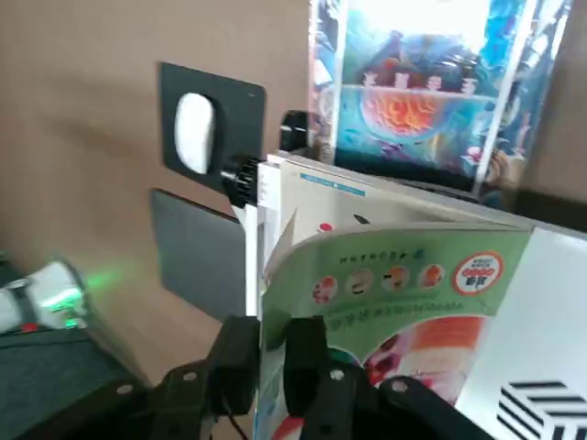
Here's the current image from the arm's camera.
Q: Less than 61 cm from the camera: is that where point (534, 132) is? True or false?
A: true
Q: Tell me how far into the scene point (527, 223) sits, measured from the camera. Roughly is fine.
A: approx. 21 cm
Q: Point (50, 46) — depth? Roughly is fine.
A: approx. 68 cm
Q: Distance from camera to point (323, 88) minus distance to point (516, 317): what is it? Roughly is fine.
A: approx. 15 cm
